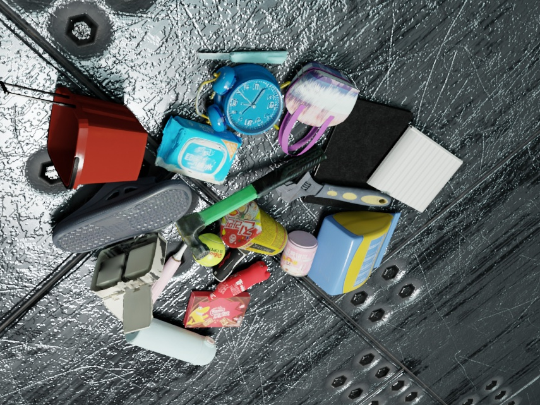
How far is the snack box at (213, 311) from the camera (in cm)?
127.2
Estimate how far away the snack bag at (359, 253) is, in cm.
127.4
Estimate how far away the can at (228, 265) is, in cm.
120.3
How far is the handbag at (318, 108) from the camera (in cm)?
105.3
